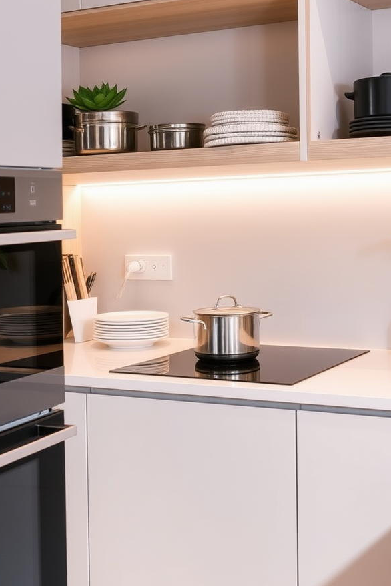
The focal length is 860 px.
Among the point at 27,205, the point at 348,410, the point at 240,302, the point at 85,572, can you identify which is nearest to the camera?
the point at 27,205

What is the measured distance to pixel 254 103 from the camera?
2.60m

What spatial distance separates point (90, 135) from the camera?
8.26ft

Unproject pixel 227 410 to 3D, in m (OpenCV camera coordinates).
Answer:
(0.07, 0.27, 2.03)

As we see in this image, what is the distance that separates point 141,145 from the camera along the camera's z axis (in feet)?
9.27

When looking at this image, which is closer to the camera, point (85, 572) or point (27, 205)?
point (27, 205)

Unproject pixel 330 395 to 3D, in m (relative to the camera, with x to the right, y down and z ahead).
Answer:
(0.30, 0.22, 1.90)

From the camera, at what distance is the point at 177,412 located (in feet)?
6.85

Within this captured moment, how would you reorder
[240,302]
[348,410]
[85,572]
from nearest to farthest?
[348,410]
[85,572]
[240,302]

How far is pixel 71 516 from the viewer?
2266 millimetres

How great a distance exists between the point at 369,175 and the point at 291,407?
84cm

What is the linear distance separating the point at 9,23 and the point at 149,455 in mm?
1134

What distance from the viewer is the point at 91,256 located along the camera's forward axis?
9.66 feet

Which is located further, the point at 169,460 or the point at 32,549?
the point at 169,460

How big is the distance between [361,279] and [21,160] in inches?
52.8

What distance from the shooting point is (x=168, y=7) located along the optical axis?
2380 mm

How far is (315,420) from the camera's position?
1933mm

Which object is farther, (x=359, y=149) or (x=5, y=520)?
(x=359, y=149)

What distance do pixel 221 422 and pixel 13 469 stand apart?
68 centimetres

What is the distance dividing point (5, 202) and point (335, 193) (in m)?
1.35

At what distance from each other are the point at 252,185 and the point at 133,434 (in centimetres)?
89

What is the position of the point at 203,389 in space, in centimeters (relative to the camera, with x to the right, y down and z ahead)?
(2, 22, 205)

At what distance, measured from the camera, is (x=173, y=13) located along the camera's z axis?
96.0 inches
